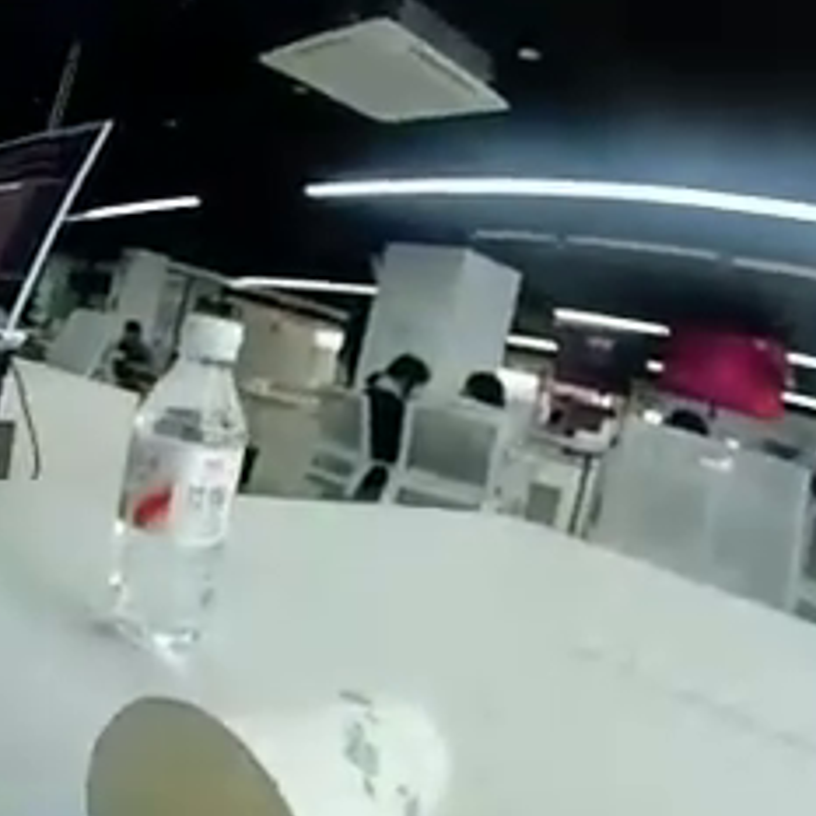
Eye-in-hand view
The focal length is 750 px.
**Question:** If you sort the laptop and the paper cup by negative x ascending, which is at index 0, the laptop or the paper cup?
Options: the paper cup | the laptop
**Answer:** the paper cup

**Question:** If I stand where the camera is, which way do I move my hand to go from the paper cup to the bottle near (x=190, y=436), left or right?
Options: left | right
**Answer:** left

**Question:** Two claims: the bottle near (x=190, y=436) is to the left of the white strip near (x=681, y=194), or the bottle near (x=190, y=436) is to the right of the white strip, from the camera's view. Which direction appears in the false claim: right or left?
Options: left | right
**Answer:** right

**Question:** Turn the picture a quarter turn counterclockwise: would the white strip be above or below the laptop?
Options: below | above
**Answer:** above

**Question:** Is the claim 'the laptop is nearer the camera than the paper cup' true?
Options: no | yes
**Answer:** no

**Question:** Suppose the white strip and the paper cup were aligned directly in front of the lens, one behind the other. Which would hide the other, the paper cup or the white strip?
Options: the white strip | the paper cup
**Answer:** the paper cup

